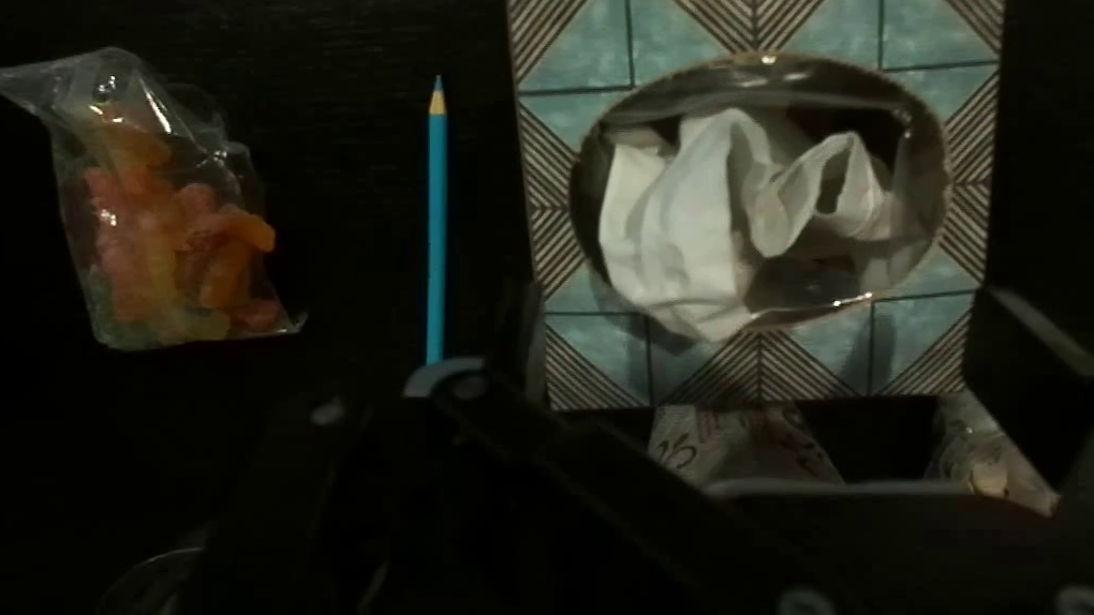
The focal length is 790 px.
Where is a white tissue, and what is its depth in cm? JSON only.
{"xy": [723, 204], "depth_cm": 15.4}
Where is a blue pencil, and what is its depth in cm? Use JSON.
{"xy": [438, 145], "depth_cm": 31.6}
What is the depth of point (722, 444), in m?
0.262
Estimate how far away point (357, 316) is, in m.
0.343
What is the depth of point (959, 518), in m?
0.091
